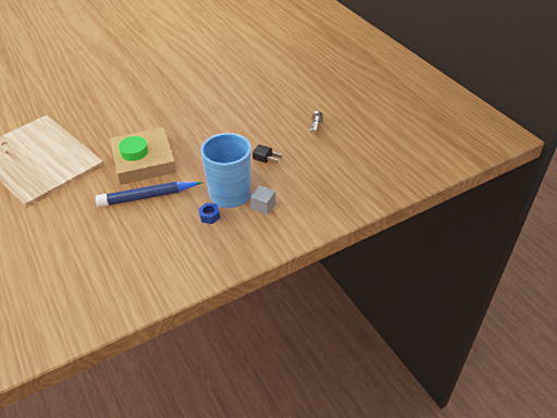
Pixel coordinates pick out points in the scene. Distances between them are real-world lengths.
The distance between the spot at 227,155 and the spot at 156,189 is 110 millimeters.
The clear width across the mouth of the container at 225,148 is 59 millimeters.
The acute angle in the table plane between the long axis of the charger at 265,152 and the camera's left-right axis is 27°.
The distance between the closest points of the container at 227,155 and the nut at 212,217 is 8 millimeters.
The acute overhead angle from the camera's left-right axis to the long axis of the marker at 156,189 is 15°.
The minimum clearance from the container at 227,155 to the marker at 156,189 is 11 millimeters.
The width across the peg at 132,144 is 41 millimeters.
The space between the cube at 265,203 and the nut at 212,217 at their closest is 44 millimeters.
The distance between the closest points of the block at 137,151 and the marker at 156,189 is 27 millimeters.
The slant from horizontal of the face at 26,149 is 0°.
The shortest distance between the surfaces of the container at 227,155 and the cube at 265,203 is 12 millimeters.
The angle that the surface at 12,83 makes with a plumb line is 90°.
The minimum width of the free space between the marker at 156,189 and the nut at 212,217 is 45 millimeters.
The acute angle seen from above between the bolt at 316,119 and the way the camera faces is 15°.
